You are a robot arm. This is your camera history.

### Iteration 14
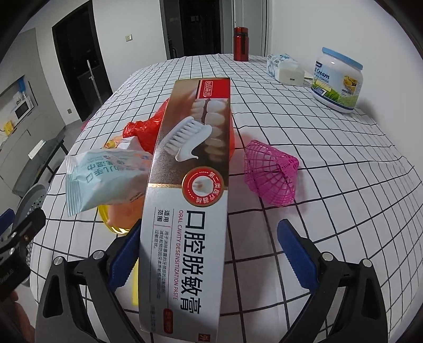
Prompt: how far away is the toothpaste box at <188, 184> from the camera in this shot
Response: 0.096 m.

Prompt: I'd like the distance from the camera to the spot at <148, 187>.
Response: 0.099 m.

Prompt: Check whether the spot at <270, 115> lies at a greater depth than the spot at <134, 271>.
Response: Yes.


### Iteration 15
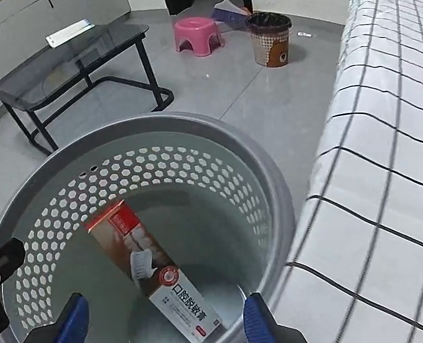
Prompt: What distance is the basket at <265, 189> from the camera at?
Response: 0.224 m.

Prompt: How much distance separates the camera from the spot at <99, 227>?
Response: 0.328 m.

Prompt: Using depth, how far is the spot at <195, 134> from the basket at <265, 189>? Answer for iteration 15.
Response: 0.098 m.

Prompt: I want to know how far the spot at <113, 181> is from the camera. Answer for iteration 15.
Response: 0.343 m.

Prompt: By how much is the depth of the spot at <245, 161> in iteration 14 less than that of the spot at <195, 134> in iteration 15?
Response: 0.091 m.

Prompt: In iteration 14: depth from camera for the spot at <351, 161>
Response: 0.195 m.

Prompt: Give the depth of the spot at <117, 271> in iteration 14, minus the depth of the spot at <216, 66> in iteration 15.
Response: -1.737 m.

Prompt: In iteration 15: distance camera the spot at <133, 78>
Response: 1.857 m.

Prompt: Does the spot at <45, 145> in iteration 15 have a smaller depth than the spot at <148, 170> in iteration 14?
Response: No.

